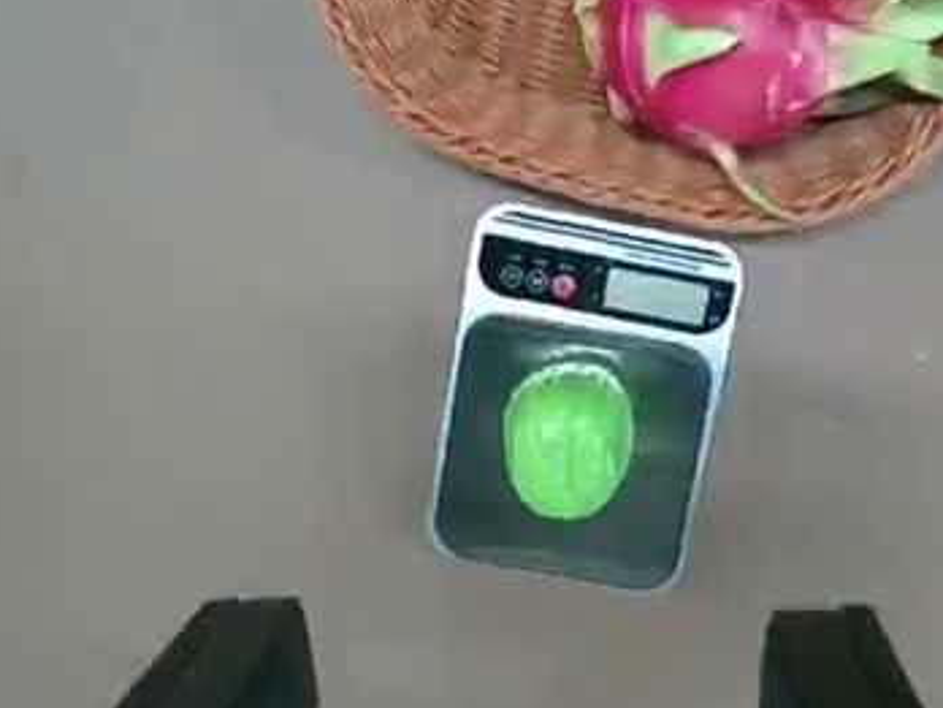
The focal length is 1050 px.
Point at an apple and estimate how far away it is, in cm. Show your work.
Location: (567, 440)
Endpoints: (569, 364), (569, 519)
Apparent size = 519 - 364 = 155 px
Real size ~ 7.9 cm
Distance from the camera = focal length * real size / apparent size = 1050 * 7.9 / 155 = 53.5 cm
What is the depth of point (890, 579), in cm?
61.0
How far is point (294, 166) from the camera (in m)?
0.588
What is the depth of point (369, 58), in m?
0.518
